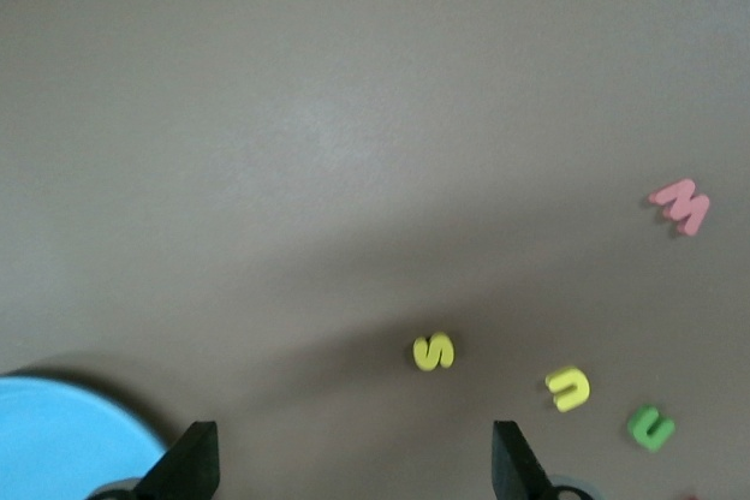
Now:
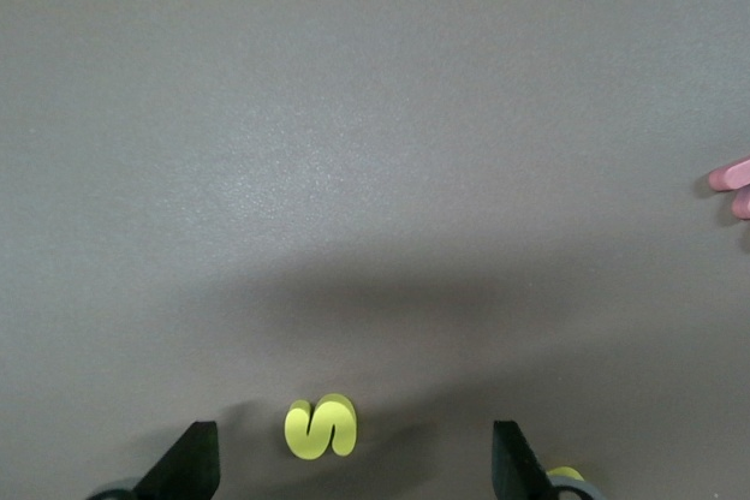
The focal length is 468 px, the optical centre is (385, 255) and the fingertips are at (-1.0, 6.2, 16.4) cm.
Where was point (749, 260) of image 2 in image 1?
[674, 242]
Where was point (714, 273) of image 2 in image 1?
[654, 251]
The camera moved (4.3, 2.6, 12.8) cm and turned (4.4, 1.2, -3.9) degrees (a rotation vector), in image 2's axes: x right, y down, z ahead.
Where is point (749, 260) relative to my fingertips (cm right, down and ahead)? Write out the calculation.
In image 1: (674, 242)
Lens distortion: small
Without the rotation = (674, 242) rotated by (-4.4, -1.2, 3.9) degrees = (660, 297)
Disparity in x = 660 - 749 = -89 px
Pixels from centre = 660 - 385 = 275 px
Depth = (focal length · move right - pixels from centre · move ahead) / disparity = (468 · 4.3 - 275 · 12.8) / (-89) = (2012.4 - 3520) / (-89) = -1507.6 / (-89) = 16.9 cm
Right of the camera ≈ 13.3 cm
Down from the camera ≈ 0.2 cm
Offset = (right, down, depth) - fingertips = (13.3, 0.2, 16.9) - (-1.0, 6.2, 16.4) = (14.3, -6.0, 0.5) cm
Between the fingers? no
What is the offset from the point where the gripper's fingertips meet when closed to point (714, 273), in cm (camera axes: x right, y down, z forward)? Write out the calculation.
In image 1: (654, 251)
Lens distortion: small
Without the rotation = (654, 251) rotated by (-4.4, -1.2, 3.9) degrees = (641, 305)
Disparity in x = 641 - 714 = -73 px
Pixels from centre = 641 - 385 = 256 px
Depth = (focal length · move right - pixels from centre · move ahead) / disparity = (468 · 4.3 - 256 · 12.8) / (-73) = (2012.4 - 3276.8) / (-73) = -1264.4 / (-73) = 17.3 cm
Right of the camera ≈ 12.3 cm
Down from the camera ≈ 0.7 cm
Offset = (right, down, depth) - fingertips = (12.3, 0.7, 17.3) - (-1.0, 6.2, 16.4) = (13.3, -5.5, 0.9) cm
Between the fingers? no
